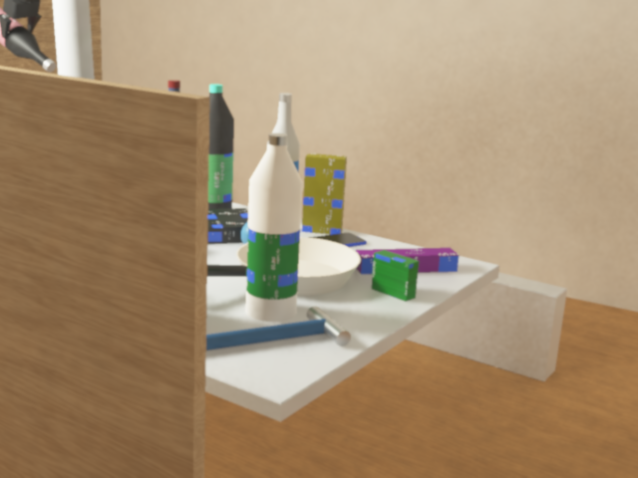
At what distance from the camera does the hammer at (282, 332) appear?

1.33 m, roughly.

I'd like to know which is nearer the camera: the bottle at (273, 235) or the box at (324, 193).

The bottle is the nearer one.

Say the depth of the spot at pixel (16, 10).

The camera is 2.16 m from the spot at pixel (16, 10).

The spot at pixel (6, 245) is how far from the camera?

1.10 m, roughly.

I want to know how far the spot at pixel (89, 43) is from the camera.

Around 1.98 m.

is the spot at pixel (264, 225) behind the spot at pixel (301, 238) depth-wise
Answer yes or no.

no

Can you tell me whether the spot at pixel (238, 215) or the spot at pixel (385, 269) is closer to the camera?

It looks like the spot at pixel (385, 269) is nearer.

